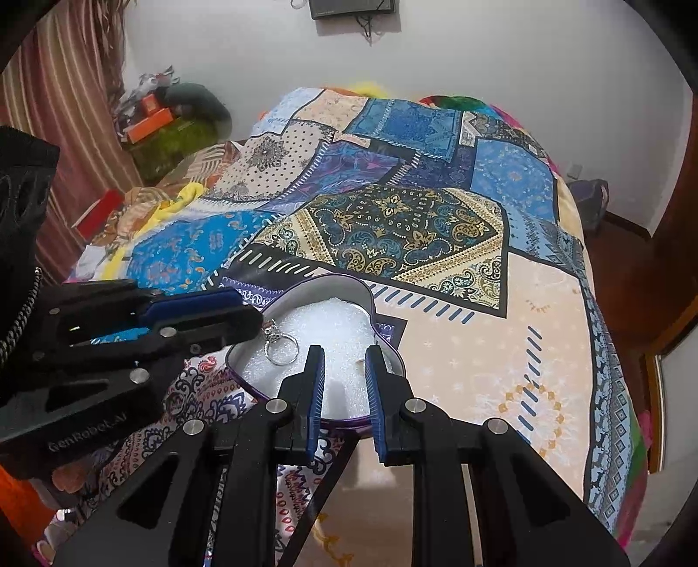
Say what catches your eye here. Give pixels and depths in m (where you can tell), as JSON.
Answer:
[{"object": "patchwork bedspread", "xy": [406, 227], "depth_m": 0.238}, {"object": "purple heart-shaped tin", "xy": [332, 283], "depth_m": 0.182}, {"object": "silver stone ring", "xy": [279, 345]}, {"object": "curtain", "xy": [57, 131]}]

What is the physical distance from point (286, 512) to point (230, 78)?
6.102 ft

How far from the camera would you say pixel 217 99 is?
1.225 m

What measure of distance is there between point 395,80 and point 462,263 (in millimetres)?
1308

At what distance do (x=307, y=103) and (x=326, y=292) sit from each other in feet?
2.083

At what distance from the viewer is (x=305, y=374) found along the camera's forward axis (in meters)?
0.097

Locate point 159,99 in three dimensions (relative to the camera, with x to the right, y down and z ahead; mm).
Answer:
(-1003, -1053, 961)

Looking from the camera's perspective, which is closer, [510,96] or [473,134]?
[473,134]

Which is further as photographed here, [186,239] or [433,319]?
[186,239]

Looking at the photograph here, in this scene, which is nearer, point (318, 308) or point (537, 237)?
point (318, 308)

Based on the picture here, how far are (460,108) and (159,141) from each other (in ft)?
4.912

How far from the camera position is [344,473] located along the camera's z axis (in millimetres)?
120

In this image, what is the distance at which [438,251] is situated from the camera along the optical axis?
0.228m

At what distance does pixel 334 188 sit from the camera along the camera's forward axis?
336 mm

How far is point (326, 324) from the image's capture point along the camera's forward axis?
0.566 ft

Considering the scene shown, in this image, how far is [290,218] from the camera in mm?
262

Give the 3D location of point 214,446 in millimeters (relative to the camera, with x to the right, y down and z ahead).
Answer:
(-37, 46, 63)

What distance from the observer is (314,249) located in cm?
24.4
